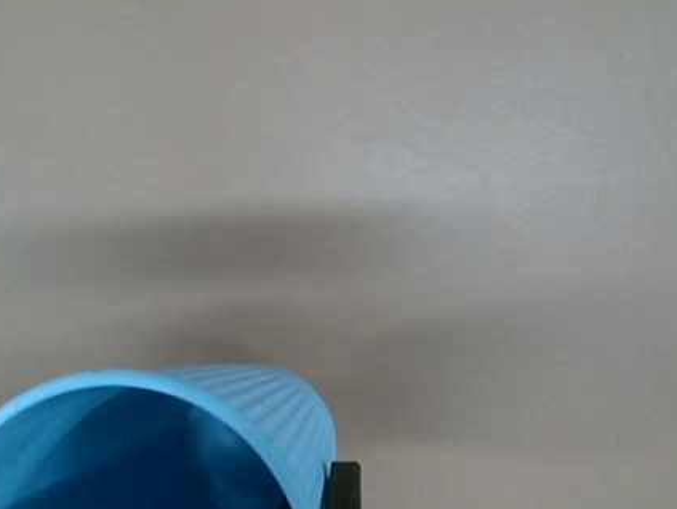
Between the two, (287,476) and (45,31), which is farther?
(45,31)

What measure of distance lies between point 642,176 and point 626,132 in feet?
0.07

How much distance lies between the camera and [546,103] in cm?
27.0

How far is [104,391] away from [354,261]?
0.13m

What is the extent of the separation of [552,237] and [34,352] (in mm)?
244

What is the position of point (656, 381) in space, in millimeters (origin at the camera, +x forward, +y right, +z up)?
(278, 148, -59)

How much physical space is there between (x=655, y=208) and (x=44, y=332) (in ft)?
0.93

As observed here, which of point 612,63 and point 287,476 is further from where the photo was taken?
point 612,63

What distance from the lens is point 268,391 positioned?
0.22m

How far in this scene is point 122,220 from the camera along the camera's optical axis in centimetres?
28.4

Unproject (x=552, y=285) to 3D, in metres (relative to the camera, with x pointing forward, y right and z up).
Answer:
(0.277, 0.098, -0.014)

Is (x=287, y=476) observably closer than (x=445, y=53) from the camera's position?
Yes

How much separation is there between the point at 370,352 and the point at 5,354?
0.17 m

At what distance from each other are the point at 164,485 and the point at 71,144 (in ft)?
0.51

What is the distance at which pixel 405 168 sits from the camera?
0.28 m

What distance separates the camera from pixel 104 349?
0.950 feet

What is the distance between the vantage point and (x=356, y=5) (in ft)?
0.89

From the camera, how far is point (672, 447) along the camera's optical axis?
0.28m

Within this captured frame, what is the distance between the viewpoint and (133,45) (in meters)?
0.28

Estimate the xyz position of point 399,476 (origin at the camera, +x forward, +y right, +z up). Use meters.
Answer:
(0.288, 0.029, -0.104)

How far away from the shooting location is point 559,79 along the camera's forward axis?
26.9 centimetres
